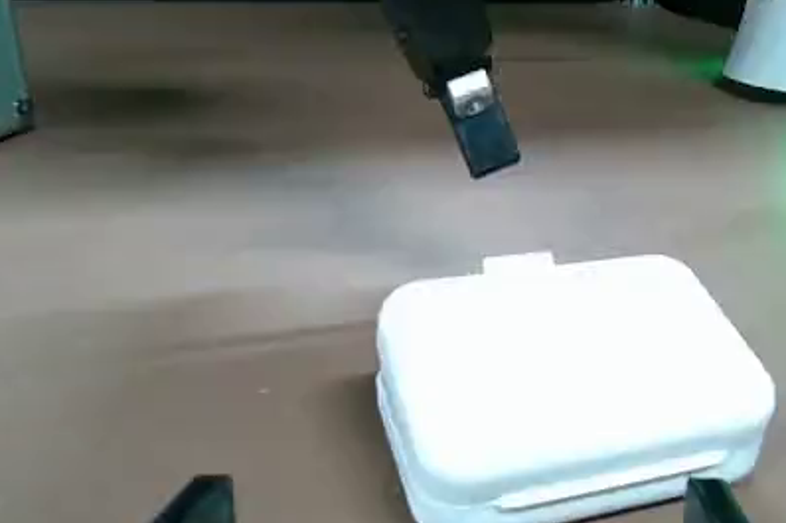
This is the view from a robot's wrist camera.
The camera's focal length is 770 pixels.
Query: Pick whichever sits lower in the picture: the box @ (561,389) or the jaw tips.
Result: the jaw tips
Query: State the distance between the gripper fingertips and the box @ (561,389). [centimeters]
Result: ~6.0 cm
